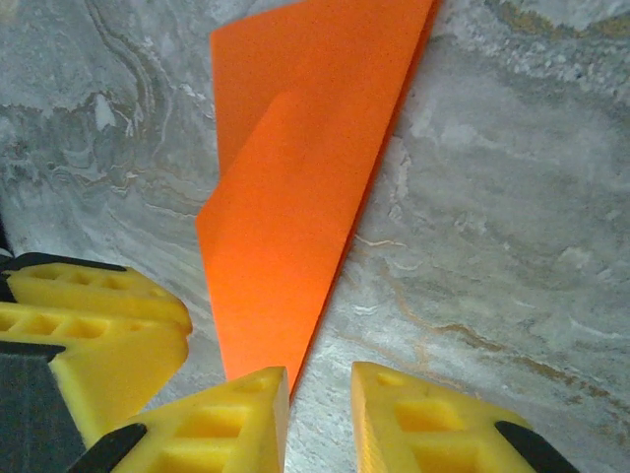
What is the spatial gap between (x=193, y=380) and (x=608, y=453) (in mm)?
172

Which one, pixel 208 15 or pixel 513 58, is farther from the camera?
pixel 208 15

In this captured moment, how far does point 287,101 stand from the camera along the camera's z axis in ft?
0.391

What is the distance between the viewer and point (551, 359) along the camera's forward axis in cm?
8.8

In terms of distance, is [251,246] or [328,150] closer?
[328,150]

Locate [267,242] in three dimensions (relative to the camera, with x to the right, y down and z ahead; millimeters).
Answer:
(-18, 2, 137)

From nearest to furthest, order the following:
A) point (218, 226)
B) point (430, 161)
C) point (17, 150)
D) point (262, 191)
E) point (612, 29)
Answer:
point (612, 29), point (430, 161), point (262, 191), point (218, 226), point (17, 150)

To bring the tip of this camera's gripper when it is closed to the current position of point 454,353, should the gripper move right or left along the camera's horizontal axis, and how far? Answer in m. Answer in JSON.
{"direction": "right", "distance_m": 0.036}

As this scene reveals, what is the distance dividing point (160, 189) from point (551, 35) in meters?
0.158

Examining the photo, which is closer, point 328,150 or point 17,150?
point 328,150

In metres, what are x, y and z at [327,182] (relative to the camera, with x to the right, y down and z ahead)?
(0.003, -0.016, 0.116)

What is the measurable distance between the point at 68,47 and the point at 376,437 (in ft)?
0.811

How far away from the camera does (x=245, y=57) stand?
128 millimetres

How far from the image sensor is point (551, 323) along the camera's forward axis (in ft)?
0.283

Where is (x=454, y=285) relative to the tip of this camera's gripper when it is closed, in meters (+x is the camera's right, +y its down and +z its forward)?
(0.035, -0.023, 0.006)

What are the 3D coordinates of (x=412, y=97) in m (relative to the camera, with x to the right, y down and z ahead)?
(0.024, -0.035, 0.096)

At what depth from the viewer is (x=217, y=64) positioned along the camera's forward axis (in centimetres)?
13.7

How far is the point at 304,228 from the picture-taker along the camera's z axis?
0.125 m

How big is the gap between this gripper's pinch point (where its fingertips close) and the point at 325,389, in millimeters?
48

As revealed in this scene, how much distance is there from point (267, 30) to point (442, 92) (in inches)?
2.41

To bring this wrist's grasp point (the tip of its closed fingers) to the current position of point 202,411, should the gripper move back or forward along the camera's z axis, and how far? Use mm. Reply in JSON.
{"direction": "back", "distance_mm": 23}

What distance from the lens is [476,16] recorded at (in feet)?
0.273

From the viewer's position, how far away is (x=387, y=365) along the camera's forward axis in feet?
0.385

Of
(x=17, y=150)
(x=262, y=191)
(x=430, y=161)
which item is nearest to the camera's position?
(x=430, y=161)

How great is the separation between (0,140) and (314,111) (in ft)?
1.112

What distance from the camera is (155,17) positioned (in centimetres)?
15.5

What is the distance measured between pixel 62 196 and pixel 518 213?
0.913 feet
